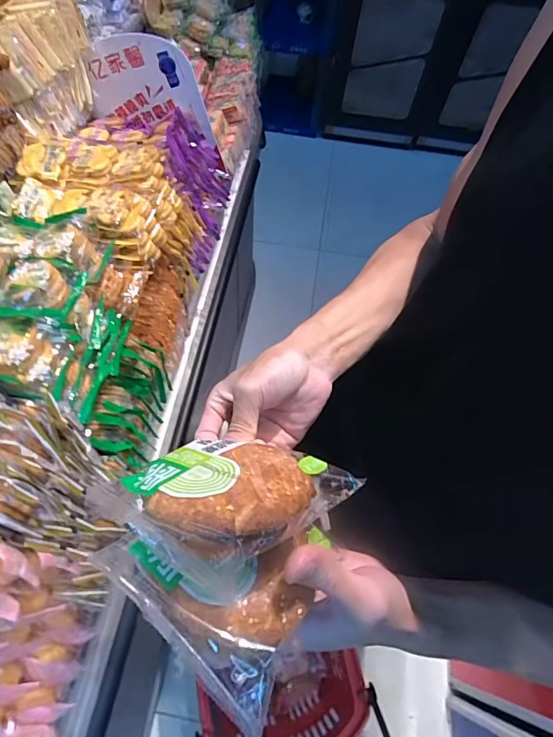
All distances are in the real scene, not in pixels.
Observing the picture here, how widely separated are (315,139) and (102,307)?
78.97 inches

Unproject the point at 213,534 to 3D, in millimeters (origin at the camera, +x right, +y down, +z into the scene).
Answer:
(-32, 80, 217)

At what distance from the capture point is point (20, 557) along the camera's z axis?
0.40 meters

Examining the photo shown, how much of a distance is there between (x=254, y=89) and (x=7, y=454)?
0.85 m

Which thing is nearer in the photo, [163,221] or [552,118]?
[552,118]

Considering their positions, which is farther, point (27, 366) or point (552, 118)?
point (27, 366)

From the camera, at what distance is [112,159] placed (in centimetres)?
56.8

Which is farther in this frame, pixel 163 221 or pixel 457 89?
pixel 457 89

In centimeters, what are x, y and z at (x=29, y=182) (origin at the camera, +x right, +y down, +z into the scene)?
(-32.6, -24.6, 52.4)

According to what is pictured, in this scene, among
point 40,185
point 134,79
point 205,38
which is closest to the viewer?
point 40,185

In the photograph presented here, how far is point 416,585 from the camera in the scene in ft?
1.07

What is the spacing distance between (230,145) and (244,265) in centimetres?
65.9

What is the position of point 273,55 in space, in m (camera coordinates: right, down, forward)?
(-0.017, -1.423, 1.825)

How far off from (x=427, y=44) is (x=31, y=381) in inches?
88.36

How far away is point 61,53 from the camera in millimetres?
567

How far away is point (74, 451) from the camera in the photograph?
0.45 meters

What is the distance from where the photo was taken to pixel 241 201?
949 mm

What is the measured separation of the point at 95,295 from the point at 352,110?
1971 mm

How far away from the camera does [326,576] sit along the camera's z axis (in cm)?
24.8

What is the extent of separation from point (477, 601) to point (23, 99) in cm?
74.9

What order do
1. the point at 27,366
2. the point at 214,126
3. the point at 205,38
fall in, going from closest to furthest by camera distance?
the point at 27,366, the point at 214,126, the point at 205,38

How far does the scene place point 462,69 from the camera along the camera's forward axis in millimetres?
1725

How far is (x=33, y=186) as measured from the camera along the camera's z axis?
52.3 cm
